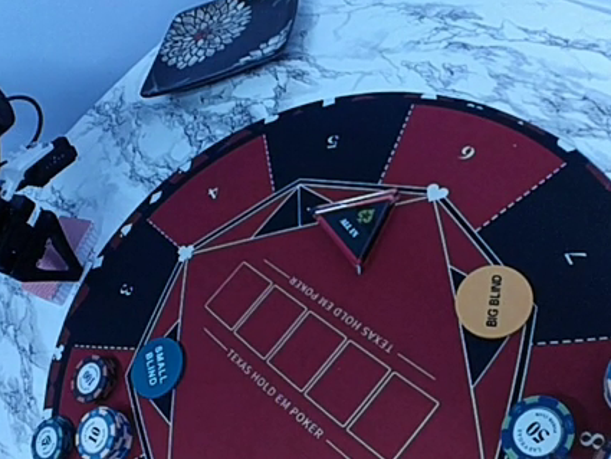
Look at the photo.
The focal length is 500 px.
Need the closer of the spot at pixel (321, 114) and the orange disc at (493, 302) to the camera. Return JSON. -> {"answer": "orange disc at (493, 302)"}
